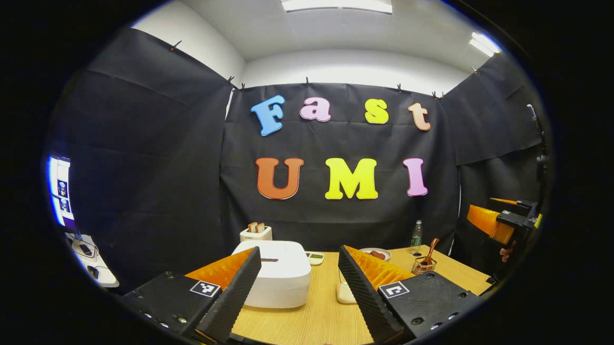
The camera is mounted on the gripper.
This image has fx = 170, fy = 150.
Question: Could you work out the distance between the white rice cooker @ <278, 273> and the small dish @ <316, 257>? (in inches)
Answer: The vector from the white rice cooker @ <278, 273> to the small dish @ <316, 257> has a length of 19.7 in.

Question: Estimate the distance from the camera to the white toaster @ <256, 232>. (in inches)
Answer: The white toaster @ <256, 232> appears at a camera distance of 29.4 in.

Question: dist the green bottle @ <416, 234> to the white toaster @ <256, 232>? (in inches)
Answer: From the green bottle @ <416, 234> to the white toaster @ <256, 232> it is 32.4 in.

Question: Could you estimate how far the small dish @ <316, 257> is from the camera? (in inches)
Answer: From where the picture was taken, the small dish @ <316, 257> is about 29.7 in away.

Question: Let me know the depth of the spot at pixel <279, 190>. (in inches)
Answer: The spot at pixel <279, 190> is at a depth of 40.5 in.

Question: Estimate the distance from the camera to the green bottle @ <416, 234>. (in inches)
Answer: The green bottle @ <416, 234> appears at a camera distance of 26.7 in.

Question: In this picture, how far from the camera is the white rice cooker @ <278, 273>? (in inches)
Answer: Relative to the camera, the white rice cooker @ <278, 273> sits at a depth of 12.7 in.

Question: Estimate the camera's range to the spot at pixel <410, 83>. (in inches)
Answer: The camera is separated from the spot at pixel <410, 83> by 49.7 in.

